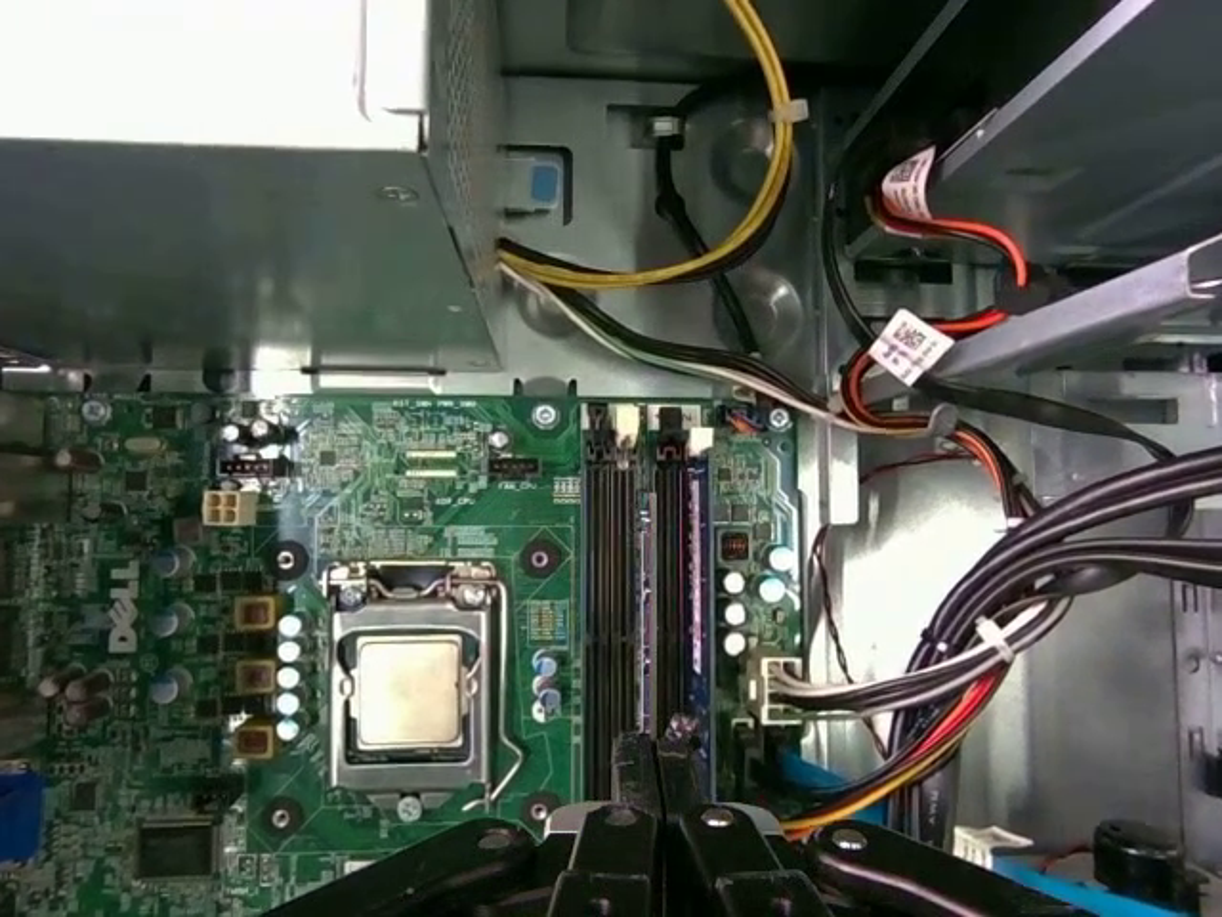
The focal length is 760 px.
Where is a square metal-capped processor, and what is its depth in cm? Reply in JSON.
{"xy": [409, 692], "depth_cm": 21.9}
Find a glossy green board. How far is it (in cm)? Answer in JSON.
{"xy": [440, 480], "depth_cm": 22.8}
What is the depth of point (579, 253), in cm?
24.6
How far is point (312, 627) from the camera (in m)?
0.220
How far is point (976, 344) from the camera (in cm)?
15.8
